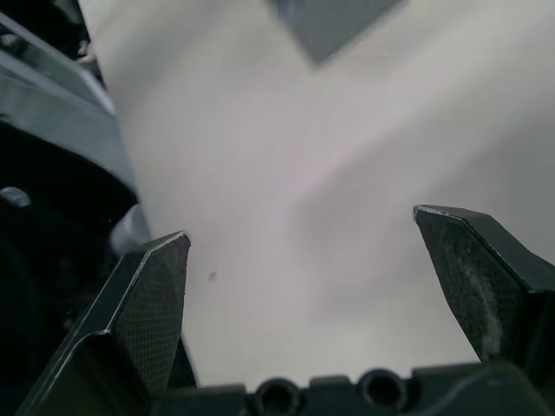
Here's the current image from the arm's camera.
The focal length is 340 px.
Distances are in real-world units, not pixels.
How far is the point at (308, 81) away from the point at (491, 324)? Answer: Estimated: 18.6 centimeters.
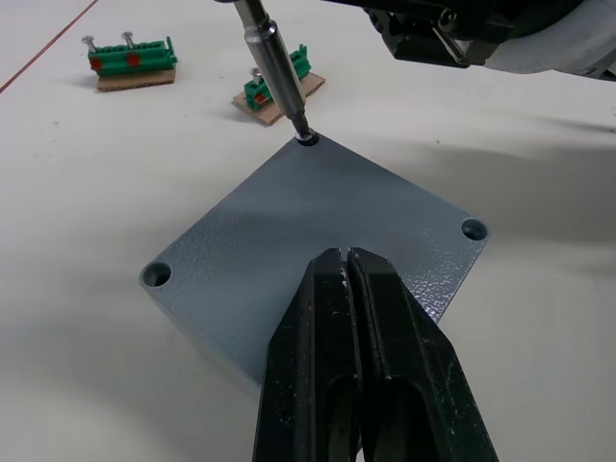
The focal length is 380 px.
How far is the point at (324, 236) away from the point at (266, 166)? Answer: Estimated: 3.4 centimeters.
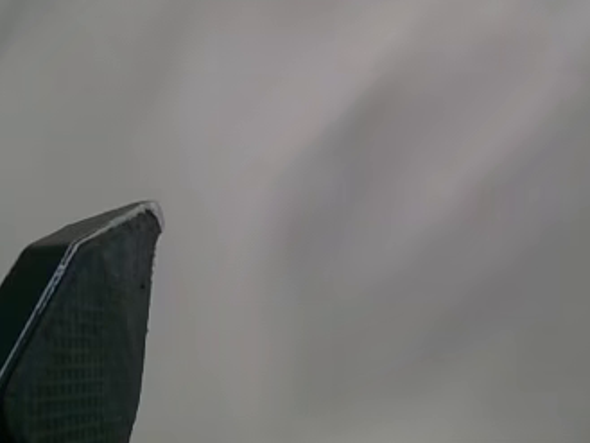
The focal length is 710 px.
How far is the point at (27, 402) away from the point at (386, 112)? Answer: Estimated: 12.6 centimeters.
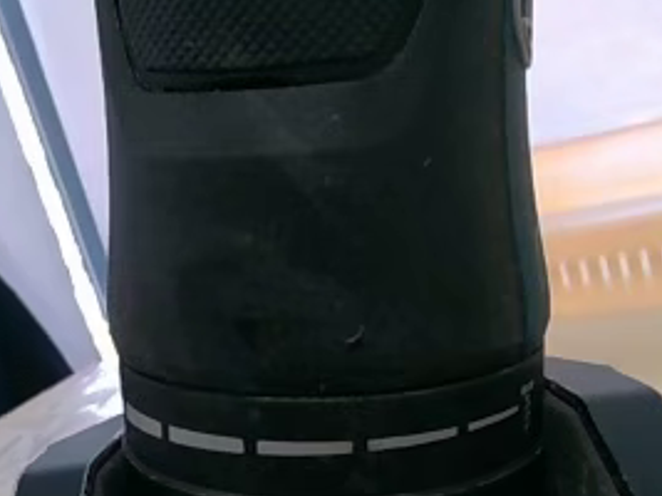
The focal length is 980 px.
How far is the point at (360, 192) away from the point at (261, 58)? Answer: Estimated: 1.2 centimeters.
